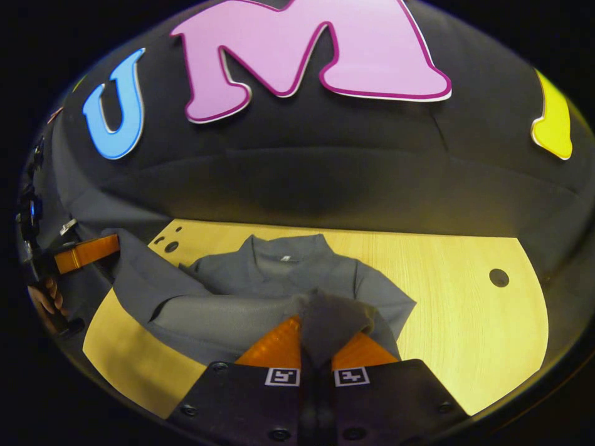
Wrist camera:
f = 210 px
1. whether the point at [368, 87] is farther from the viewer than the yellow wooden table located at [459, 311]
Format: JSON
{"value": false}
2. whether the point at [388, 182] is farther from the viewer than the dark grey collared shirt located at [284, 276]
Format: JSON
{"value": false}
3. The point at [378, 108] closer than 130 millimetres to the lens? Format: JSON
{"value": false}
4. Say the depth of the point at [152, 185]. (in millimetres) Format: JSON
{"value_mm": 447}
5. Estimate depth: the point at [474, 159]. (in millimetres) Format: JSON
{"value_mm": 195}
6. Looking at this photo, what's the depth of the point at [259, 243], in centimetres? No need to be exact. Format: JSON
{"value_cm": 46}
